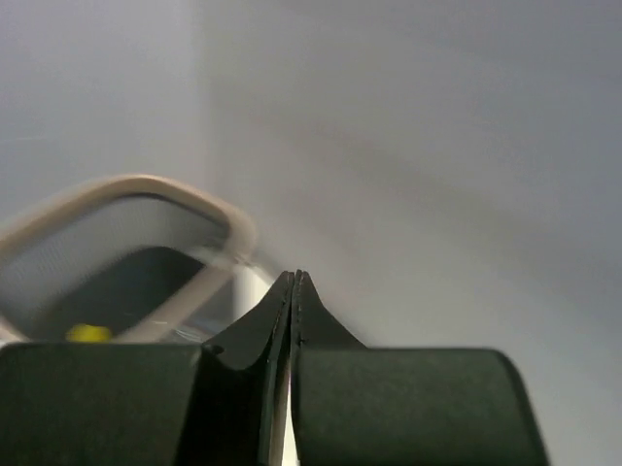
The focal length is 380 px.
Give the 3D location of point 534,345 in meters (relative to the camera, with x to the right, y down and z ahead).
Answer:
(0.252, 0.120, 0.426)

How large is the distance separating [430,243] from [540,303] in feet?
0.461

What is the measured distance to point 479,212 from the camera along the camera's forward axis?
41.5 centimetres

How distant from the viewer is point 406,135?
0.449 metres

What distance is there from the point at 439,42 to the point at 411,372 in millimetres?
420

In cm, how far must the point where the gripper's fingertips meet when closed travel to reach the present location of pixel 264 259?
73.0

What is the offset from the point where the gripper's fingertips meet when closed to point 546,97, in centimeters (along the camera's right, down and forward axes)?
(20.9, -13.8, 17.5)

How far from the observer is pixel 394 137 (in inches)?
18.29

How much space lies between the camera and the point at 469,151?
1.303 feet

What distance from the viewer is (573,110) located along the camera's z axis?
0.312m

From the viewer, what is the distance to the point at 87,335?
489 mm

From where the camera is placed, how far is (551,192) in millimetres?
351

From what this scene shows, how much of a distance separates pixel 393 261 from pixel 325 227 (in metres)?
0.144

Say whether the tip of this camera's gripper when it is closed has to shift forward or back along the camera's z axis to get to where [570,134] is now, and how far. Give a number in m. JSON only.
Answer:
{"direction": "forward", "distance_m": 0.172}

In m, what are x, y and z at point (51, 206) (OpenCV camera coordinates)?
(-0.309, -0.039, 0.447)

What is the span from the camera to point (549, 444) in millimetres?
462

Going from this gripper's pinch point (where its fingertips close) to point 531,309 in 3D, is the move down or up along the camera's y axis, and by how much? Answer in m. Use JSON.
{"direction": "down", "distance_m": 0.060}

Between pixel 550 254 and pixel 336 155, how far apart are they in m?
0.304

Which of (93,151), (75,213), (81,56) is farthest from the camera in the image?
(93,151)

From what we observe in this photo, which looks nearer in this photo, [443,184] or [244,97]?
[443,184]

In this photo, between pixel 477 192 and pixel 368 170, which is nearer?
pixel 477 192

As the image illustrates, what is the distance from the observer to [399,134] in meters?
0.455

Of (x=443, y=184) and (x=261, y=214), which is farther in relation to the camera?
(x=261, y=214)

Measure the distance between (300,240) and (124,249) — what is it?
0.306m

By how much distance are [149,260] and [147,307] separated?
73 mm

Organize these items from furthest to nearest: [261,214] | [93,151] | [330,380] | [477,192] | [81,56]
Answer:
[261,214]
[93,151]
[81,56]
[477,192]
[330,380]

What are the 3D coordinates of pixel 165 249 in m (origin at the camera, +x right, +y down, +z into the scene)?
(-0.215, 0.016, 0.562)
